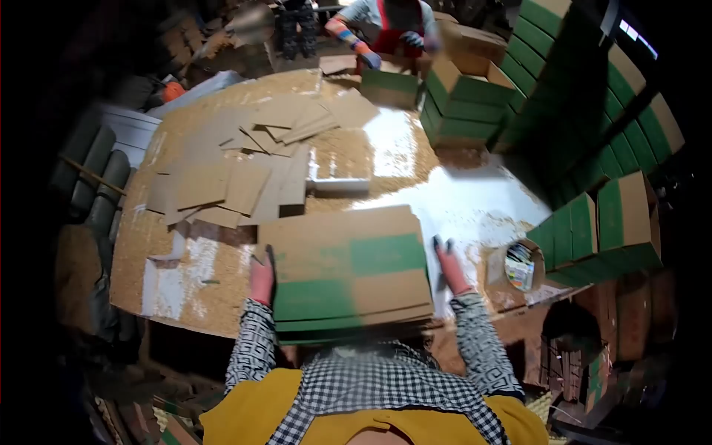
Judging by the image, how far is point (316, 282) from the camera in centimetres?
54.2

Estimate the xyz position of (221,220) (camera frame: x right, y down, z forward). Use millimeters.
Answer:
(-441, -29, 636)

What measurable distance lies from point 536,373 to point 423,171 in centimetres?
165.1

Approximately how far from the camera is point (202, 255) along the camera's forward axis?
2.262ft

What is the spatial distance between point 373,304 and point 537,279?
544 millimetres

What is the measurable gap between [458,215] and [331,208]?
44.1cm

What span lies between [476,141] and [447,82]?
1.315 ft

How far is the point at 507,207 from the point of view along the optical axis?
0.76 meters

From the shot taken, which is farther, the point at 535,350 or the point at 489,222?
the point at 535,350

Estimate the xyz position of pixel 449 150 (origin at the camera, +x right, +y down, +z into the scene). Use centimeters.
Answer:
(37.3, -32.3, 83.9)

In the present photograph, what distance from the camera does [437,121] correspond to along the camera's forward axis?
0.73 metres

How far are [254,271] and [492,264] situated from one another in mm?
698

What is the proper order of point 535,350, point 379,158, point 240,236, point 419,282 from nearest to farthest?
point 419,282 < point 240,236 < point 379,158 < point 535,350

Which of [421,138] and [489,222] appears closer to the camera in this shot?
[489,222]

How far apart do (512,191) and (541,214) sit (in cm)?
19.5

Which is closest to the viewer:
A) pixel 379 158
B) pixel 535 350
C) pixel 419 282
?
pixel 419 282

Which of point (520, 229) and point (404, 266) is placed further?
point (520, 229)

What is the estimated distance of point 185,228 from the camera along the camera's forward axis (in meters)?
0.71

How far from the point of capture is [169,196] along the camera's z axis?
657 millimetres

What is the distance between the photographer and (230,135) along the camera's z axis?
0.76 metres

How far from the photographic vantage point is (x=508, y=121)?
0.67m

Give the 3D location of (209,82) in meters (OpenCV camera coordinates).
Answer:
(-1.420, -1.398, 1.481)

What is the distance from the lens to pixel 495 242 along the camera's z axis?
71.5 centimetres
